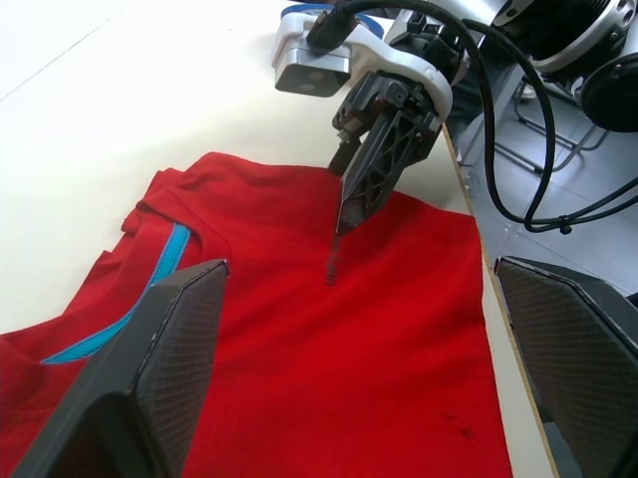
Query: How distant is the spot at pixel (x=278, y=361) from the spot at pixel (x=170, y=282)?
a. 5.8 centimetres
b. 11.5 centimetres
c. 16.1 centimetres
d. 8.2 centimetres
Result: b
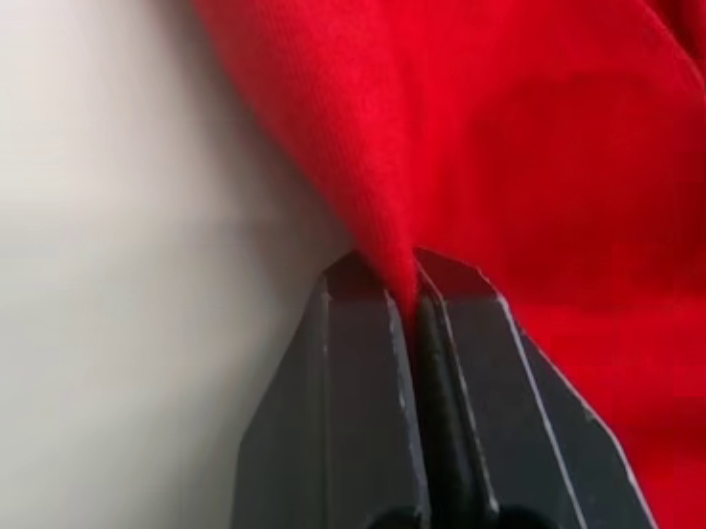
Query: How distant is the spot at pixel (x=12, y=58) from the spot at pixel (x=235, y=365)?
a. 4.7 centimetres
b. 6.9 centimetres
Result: a
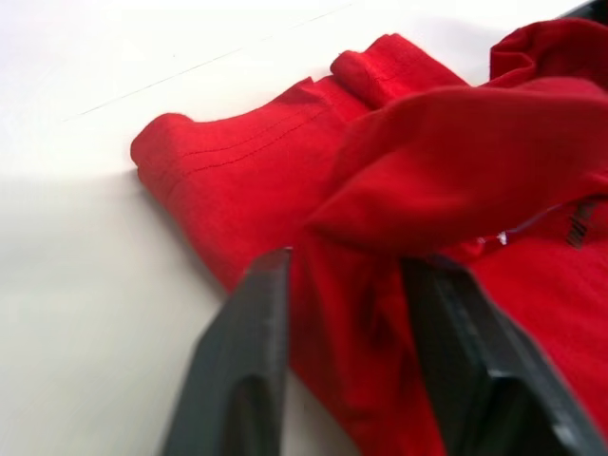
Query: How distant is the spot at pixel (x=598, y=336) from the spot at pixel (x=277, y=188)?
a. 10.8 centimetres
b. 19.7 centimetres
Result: a
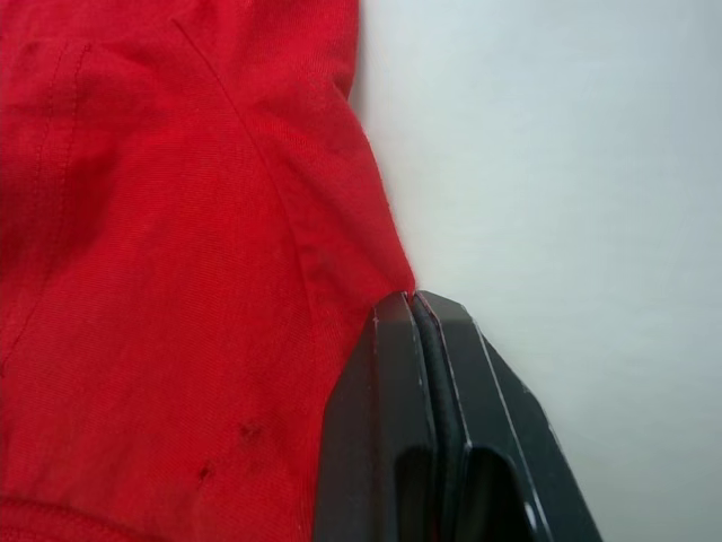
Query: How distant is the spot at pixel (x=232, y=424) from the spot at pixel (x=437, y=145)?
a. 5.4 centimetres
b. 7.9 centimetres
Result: b
